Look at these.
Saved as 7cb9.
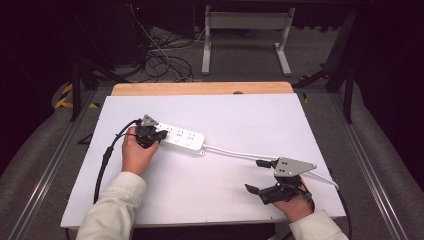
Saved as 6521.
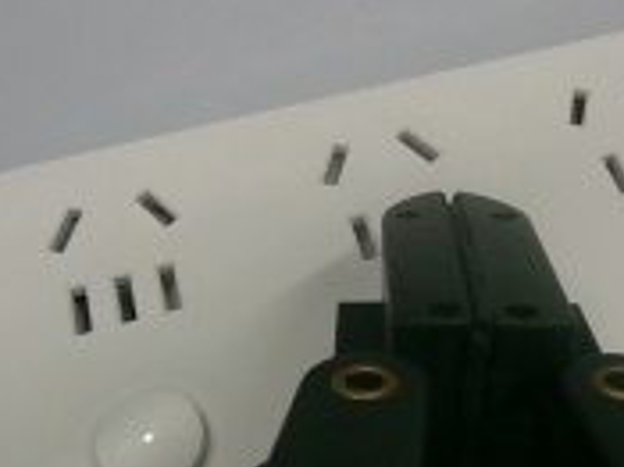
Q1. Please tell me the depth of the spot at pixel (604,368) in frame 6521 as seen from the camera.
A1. 75 mm

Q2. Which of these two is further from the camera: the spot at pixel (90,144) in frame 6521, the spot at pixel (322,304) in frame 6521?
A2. the spot at pixel (90,144) in frame 6521

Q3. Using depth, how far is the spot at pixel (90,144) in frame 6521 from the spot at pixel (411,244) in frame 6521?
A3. 101 mm

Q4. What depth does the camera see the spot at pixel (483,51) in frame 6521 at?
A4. 178 mm

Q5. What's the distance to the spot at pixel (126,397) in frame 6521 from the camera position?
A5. 105 mm

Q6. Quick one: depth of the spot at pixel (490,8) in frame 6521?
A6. 185 mm

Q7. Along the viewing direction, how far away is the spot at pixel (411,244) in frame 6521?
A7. 92 mm

